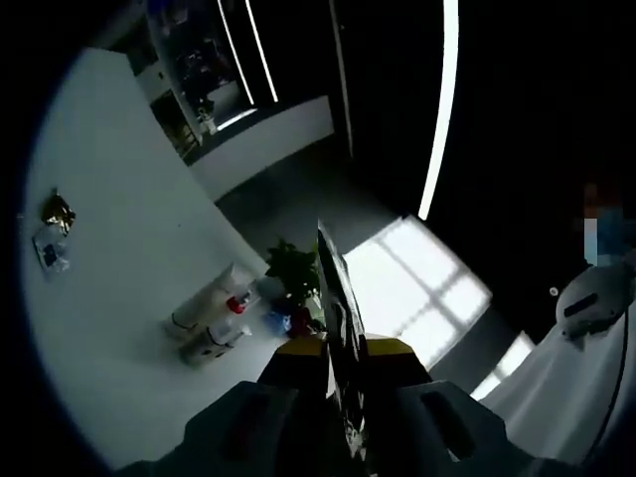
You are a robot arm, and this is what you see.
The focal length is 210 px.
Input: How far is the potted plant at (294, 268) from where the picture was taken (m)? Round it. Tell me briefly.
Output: I'd say 1.0 m.
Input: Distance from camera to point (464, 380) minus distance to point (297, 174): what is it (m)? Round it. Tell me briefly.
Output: Around -1.6 m, I think.
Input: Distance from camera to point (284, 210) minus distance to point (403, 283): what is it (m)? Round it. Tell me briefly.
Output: Point (284, 210) is 0.6 m farther back.
